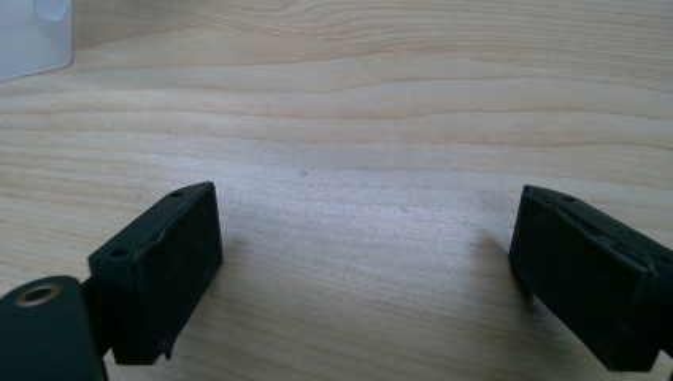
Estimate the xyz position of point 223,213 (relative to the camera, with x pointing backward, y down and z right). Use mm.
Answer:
(-105, 7, -34)

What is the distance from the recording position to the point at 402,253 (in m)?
0.099

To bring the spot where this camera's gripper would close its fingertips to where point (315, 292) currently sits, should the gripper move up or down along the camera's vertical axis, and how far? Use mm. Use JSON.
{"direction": "down", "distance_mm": 22}

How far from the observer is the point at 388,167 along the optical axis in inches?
4.42

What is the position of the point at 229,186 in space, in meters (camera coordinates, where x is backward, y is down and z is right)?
(-0.109, -0.001, -0.034)

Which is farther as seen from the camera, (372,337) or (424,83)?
(424,83)

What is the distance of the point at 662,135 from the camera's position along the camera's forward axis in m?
0.118

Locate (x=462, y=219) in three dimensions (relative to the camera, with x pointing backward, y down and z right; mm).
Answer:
(-104, 9, 38)

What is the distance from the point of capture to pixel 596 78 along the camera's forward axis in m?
0.129

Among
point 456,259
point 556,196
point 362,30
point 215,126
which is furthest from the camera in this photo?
point 362,30

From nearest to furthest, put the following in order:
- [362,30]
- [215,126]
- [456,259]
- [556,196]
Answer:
[556,196]
[456,259]
[215,126]
[362,30]

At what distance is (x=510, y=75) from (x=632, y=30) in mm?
61

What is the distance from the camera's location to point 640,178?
0.361 feet

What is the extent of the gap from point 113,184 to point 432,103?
11.1cm

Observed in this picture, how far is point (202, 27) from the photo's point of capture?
14.2 cm

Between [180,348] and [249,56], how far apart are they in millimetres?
104

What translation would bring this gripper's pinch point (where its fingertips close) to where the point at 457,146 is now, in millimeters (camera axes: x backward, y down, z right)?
(-3, -21, 32)

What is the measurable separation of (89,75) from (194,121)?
5.0cm

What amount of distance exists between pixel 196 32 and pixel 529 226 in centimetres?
14.0

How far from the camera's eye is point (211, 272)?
0.300 ft

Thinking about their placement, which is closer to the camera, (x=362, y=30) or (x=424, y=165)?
(x=424, y=165)

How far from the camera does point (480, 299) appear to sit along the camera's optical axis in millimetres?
94

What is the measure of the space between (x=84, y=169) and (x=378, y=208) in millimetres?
96

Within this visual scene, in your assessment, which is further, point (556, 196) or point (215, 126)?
point (215, 126)

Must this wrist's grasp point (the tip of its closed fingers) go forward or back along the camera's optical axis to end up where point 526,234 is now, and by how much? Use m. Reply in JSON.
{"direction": "back", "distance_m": 0.031}

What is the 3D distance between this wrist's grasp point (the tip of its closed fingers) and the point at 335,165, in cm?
1.7

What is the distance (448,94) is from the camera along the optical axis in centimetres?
12.6
